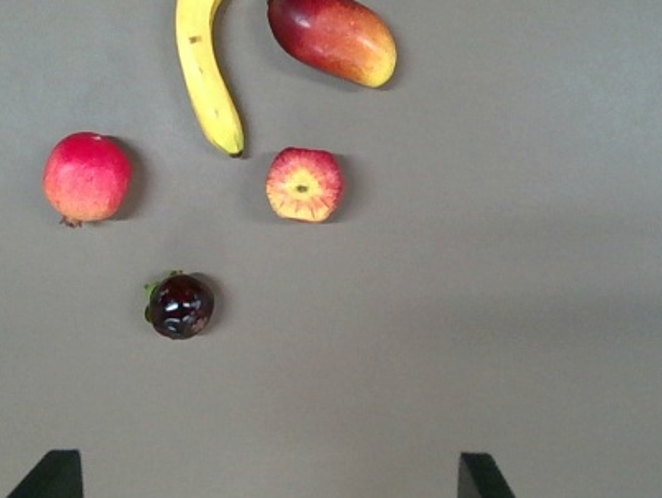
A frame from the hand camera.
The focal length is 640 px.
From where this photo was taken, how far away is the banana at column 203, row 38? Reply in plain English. By my estimate, the banana at column 203, row 38 is 55.4 centimetres from the camera.
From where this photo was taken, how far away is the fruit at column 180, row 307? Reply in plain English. By my estimate, the fruit at column 180, row 307 is 57.5 centimetres from the camera.
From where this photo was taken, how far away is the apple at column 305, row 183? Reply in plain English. By my estimate, the apple at column 305, row 183 is 54.2 centimetres from the camera.
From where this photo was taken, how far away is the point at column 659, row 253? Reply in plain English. By my estimate, the point at column 659, row 253 is 60.4 centimetres from the camera.
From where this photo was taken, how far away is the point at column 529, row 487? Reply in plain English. By my estimate, the point at column 529, row 487 is 64.3 centimetres from the camera.
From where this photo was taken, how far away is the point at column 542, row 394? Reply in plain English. By my estimate, the point at column 542, row 394 is 62.9 centimetres from the camera.
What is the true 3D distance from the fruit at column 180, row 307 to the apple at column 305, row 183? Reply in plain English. The fruit at column 180, row 307 and the apple at column 305, row 183 are 16.1 centimetres apart.
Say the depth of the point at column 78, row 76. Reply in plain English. The camera sees the point at column 78, row 76 at a depth of 59.4 centimetres.
